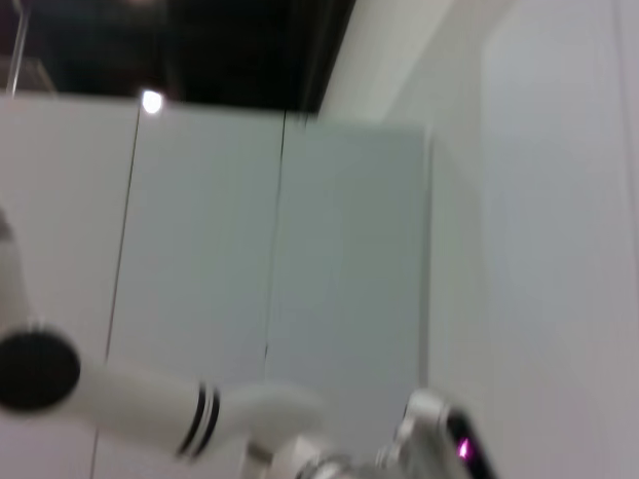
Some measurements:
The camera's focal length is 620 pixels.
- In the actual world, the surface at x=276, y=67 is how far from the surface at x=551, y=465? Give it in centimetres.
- roughly 461.6 centimetres
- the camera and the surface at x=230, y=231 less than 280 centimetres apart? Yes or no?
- Yes.
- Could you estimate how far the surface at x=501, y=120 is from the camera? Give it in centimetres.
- That's 95.1 centimetres.
